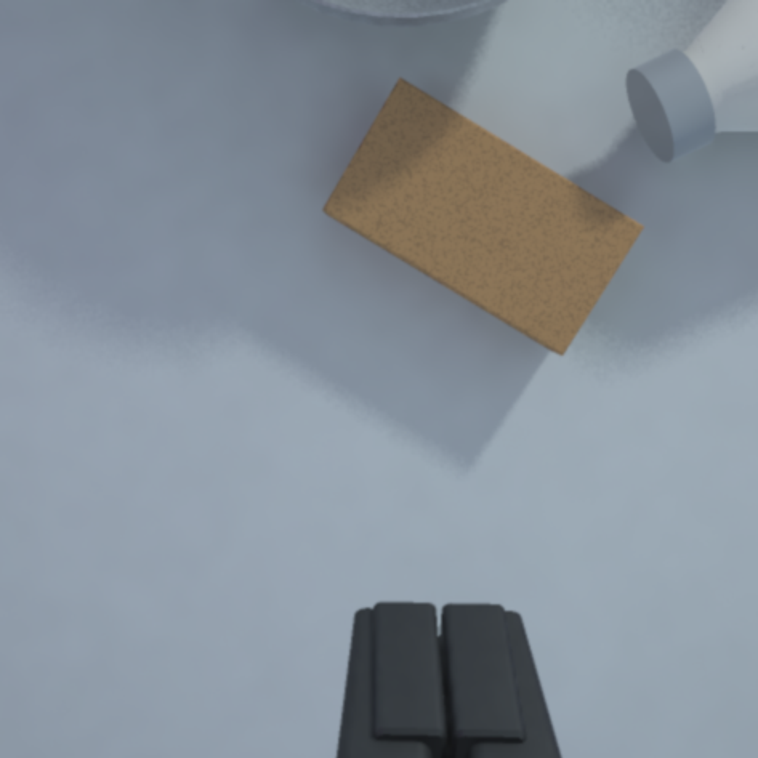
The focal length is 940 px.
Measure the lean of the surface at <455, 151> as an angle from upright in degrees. 90
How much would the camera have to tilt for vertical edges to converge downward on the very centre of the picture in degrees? 6
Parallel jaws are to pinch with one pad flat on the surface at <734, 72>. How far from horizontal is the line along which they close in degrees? 65
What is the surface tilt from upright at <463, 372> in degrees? 90
